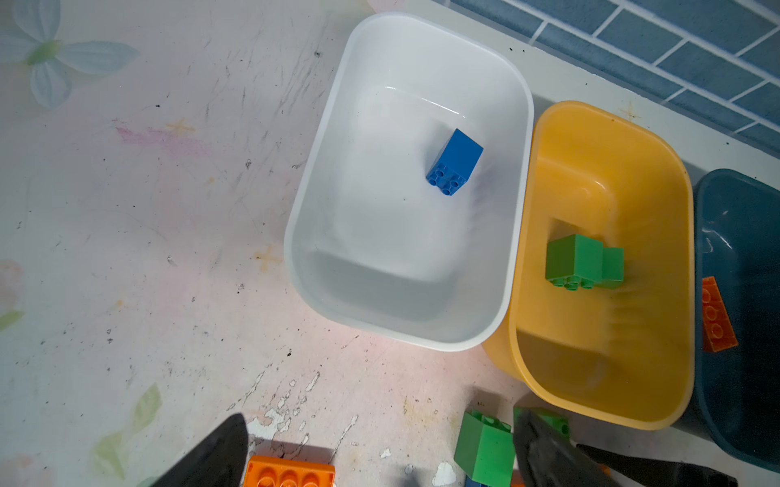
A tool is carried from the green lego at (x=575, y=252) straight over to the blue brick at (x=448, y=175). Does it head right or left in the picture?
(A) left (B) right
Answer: (A)
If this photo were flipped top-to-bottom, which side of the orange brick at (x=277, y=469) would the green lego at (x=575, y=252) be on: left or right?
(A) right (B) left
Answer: (A)
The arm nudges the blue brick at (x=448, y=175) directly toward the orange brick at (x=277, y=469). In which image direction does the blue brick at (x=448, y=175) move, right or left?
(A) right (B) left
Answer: (B)
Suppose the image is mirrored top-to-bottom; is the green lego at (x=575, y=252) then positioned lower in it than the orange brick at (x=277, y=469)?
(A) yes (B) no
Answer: (A)
